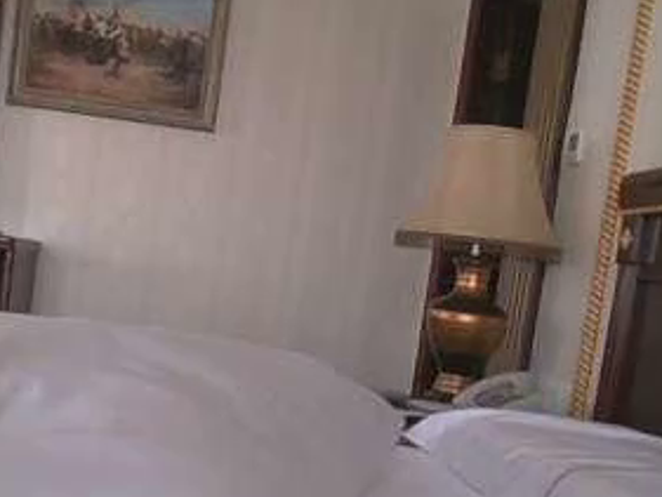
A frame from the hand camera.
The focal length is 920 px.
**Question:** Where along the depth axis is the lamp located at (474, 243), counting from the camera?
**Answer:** about 2.4m

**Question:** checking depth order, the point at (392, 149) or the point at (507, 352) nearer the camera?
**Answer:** the point at (507, 352)

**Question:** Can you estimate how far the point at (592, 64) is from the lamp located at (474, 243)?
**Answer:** about 0.6m

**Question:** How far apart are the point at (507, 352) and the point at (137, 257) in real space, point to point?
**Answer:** about 1.6m

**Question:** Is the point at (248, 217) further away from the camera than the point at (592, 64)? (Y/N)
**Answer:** Y

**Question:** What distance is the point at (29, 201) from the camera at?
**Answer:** about 3.5m

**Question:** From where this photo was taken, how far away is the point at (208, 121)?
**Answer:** about 3.6m

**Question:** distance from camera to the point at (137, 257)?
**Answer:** about 3.6m

